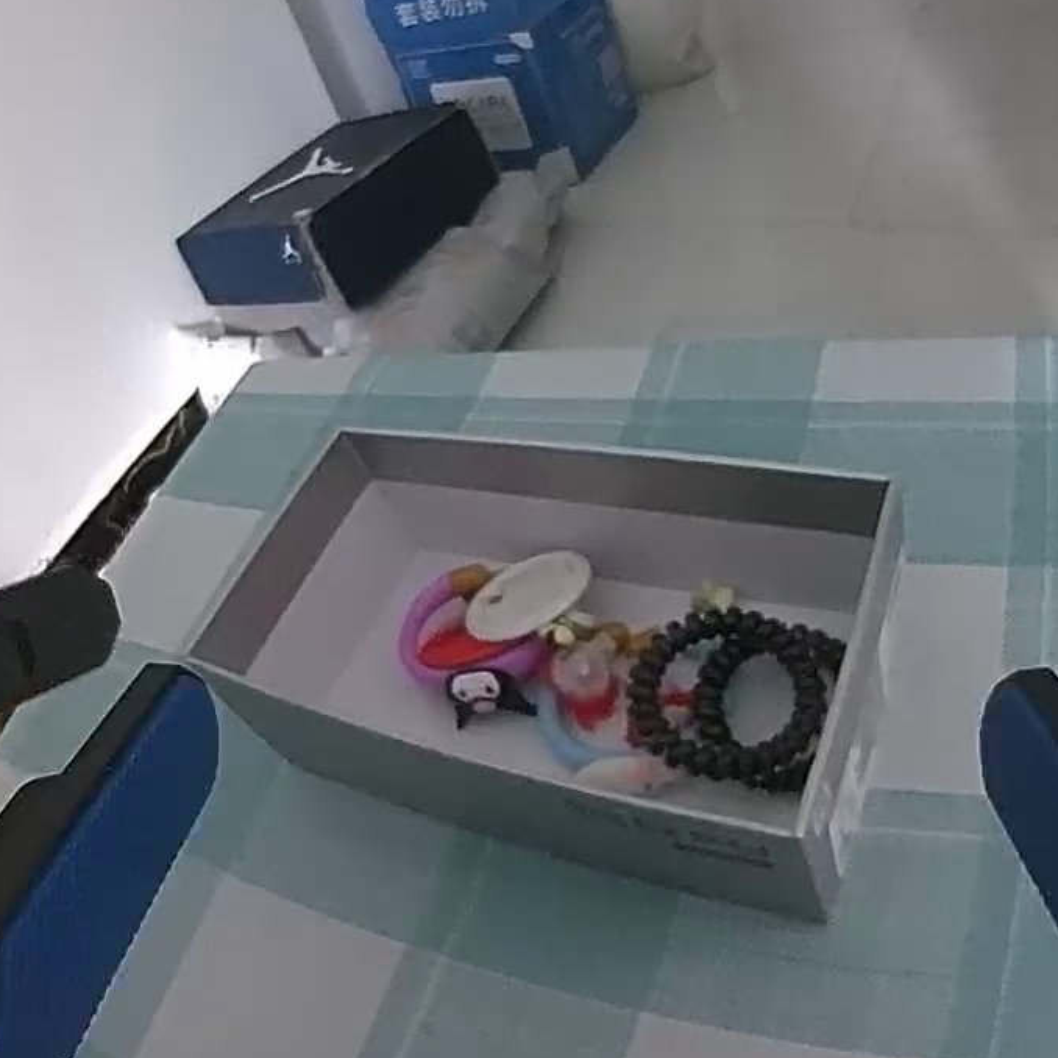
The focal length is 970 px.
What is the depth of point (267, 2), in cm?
122.7
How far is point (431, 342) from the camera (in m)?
1.074
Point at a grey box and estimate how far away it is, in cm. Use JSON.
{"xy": [390, 511], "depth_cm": 32.7}
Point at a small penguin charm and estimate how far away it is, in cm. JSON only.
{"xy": [478, 693], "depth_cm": 27.1}
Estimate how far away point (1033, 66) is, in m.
1.414
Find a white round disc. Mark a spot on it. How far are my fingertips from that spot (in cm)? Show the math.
Where the fingertips would meet: at (612, 664), depth ≈ 12.9 cm
White round disc: at (529, 595), depth ≈ 28.9 cm
Forward = object depth − fingertip depth = 28.9 − 12.9 = 16.0 cm
Right of the fingertips ≈ -2.4 cm
Down from the fingertips ≈ 2.3 cm
Total distance = √(forward² + right² + down²) = √(16.0² + (-2.4)² + 2.3²) = 16.3 cm
